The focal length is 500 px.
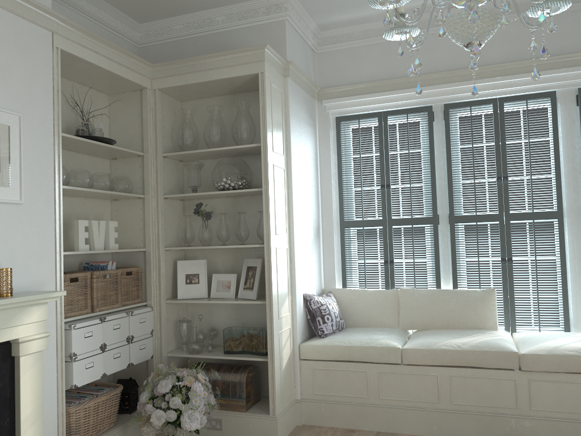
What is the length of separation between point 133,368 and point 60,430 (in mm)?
968

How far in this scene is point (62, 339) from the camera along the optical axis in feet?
9.74

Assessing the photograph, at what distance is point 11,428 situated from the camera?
97.9 inches

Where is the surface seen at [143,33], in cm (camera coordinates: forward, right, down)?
(442, -129, -162)

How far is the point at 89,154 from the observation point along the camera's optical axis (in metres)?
3.76

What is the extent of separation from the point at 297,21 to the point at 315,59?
0.63 m

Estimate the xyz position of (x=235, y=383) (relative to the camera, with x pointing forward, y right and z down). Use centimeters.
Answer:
(364, -40, 120)

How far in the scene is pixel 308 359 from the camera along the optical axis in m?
3.92

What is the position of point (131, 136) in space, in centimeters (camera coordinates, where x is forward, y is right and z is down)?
(395, -125, -64)

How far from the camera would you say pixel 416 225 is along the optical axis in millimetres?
4467

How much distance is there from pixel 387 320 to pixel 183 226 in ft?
6.17

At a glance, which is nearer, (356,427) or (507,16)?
(356,427)

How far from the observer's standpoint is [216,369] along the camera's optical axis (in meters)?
3.76

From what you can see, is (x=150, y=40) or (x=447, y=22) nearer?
(x=447, y=22)

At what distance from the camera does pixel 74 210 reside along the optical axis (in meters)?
3.62

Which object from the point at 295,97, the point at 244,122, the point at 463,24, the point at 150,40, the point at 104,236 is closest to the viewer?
the point at 463,24

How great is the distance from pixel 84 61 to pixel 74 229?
43.4 inches

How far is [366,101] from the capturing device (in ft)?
15.0

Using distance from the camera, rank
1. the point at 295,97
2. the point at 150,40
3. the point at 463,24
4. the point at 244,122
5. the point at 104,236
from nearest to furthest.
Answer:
the point at 463,24
the point at 104,236
the point at 244,122
the point at 295,97
the point at 150,40

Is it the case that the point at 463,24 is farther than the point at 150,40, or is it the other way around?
the point at 150,40

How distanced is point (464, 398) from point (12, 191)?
3.14 metres

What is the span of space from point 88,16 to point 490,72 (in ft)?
10.7

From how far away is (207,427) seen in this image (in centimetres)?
366
